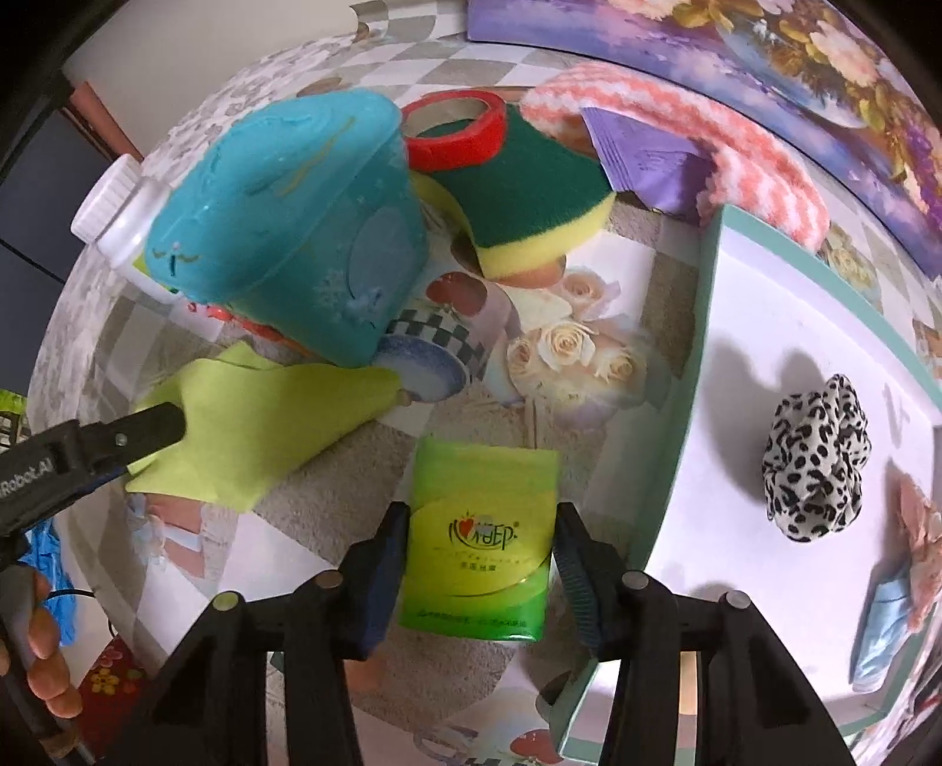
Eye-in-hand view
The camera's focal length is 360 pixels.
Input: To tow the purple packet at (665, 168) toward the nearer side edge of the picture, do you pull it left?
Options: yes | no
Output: no
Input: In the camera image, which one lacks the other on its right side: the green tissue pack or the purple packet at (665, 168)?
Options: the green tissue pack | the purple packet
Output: the purple packet
